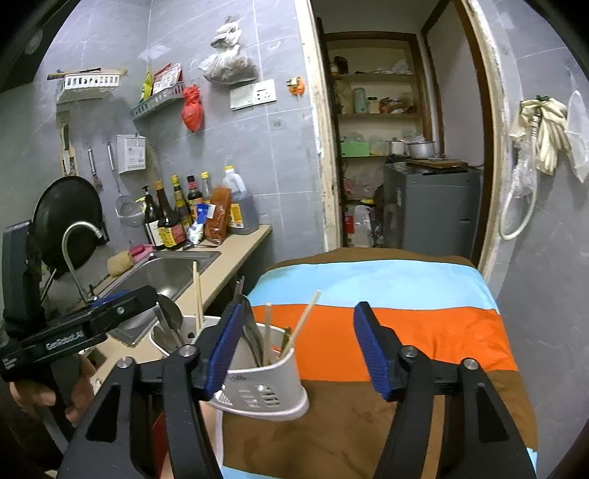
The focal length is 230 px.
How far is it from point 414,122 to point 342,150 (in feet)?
2.54

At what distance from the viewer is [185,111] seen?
64.9cm

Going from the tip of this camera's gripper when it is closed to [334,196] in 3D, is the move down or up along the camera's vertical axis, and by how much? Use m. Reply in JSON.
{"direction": "up", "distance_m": 0.225}

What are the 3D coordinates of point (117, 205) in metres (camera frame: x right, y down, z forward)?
(-0.701, -0.172, 0.674)

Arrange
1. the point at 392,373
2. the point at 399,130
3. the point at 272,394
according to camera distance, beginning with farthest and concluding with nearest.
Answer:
1. the point at 399,130
2. the point at 272,394
3. the point at 392,373

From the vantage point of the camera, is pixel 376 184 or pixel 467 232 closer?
pixel 467 232

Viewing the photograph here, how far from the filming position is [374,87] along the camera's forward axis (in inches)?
61.28

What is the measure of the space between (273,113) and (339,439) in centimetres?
85.1

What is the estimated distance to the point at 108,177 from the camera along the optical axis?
0.62 meters

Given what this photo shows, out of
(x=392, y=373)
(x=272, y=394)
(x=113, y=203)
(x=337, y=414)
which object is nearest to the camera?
(x=392, y=373)

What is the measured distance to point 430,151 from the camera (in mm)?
1145

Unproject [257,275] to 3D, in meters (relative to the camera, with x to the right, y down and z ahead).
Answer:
(-0.173, 0.121, 0.997)

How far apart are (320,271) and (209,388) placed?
0.46m

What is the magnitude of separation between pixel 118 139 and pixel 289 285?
871 mm

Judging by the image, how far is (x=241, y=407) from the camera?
0.22 metres

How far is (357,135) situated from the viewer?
1.77 metres

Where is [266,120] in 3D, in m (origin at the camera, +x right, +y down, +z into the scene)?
(-0.104, -0.444, 0.693)

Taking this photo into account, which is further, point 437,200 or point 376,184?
point 376,184

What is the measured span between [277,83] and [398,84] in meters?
1.60

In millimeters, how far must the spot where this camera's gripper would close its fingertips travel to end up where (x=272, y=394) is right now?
140

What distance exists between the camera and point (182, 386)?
5.6 cm

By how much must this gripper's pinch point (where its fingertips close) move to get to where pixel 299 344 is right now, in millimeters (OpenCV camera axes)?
(3, 117, 212)

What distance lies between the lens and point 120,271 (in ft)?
2.05

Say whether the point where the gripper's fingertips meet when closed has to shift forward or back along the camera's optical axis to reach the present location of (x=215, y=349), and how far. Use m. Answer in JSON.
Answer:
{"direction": "back", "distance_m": 0.052}

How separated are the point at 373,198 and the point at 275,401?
1.72m

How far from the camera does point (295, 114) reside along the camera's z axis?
666mm

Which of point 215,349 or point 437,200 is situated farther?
point 437,200
